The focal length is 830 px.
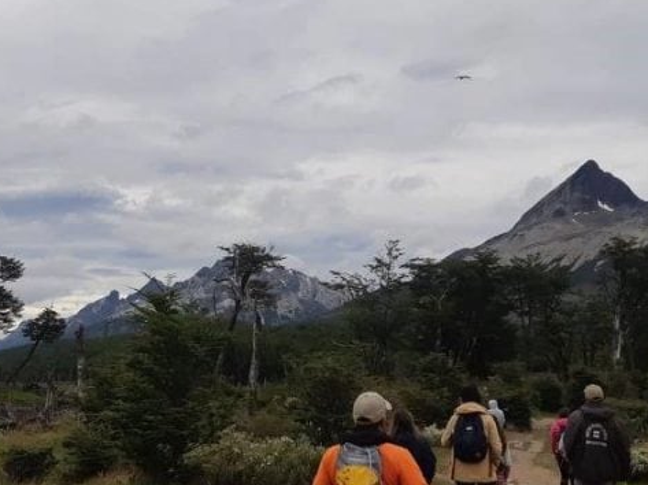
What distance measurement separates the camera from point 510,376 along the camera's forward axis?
41.1 metres

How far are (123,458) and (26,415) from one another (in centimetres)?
3488

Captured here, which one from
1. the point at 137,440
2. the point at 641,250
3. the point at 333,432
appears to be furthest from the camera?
the point at 641,250

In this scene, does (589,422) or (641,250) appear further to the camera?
(641,250)

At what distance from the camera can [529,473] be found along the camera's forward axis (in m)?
18.4

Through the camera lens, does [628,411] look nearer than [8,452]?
No

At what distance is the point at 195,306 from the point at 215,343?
103cm

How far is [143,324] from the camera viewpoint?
12699 millimetres

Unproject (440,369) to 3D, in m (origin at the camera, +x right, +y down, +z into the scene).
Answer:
(4.78, 5.24, 34.20)

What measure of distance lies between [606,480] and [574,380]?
30558mm

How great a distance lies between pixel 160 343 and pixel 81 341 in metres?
28.2

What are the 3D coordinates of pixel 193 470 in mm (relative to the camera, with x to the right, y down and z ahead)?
(-1816, 3187, 11386)

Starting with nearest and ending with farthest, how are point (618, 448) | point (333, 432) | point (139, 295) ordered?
point (618, 448) → point (139, 295) → point (333, 432)

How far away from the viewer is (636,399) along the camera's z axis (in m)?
32.6

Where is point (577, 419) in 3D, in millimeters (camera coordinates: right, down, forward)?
(2902, 2042, 9572)

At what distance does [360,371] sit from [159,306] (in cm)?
770

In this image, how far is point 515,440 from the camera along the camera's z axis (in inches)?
1006

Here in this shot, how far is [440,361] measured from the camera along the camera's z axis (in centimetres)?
3549

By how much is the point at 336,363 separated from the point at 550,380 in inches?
974

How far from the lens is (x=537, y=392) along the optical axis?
37.9 metres

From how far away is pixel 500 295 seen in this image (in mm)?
55837

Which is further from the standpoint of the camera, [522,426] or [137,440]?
[522,426]

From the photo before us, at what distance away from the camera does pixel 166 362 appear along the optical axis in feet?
40.7
